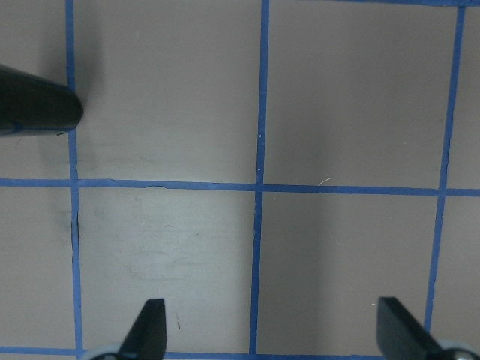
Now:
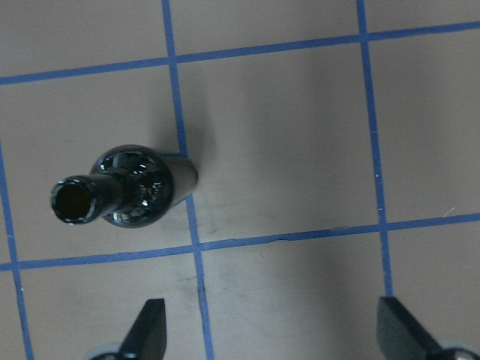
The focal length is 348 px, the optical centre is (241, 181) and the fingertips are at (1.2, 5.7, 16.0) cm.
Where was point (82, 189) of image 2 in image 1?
out of view
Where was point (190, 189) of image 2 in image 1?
[72, 121]
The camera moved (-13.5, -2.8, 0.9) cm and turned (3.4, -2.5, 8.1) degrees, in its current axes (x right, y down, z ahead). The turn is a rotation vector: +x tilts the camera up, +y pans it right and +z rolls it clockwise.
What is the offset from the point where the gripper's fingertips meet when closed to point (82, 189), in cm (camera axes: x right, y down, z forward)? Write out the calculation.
Same point in image 1: out of view, so can't triangulate
Depth by eye ≈ 19.8 cm
Right of the camera = (x − centre x) × depth ÷ focal length = (82 − 241) × 19.8 ÷ 348 = -9.0 cm
Down from the camera = (y − centre y) × depth ÷ focal length = (189 − 181) × 19.8 ÷ 348 = 0.5 cm
From the fingertips = (right, down, depth) − fingertips = (-9.0, 0.5, 19.8) − (1.2, 5.7, 16.0) = (-10.2, -5.2, 3.8) cm
Between the fingers? no
